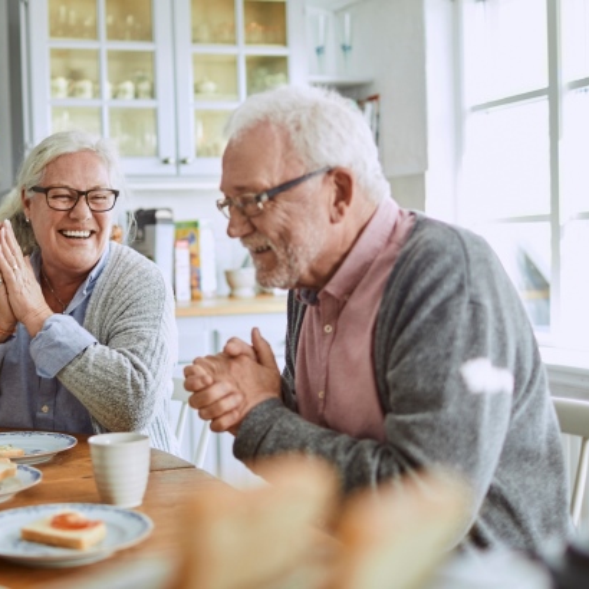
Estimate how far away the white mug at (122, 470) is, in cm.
124.9
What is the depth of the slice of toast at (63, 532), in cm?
106.5
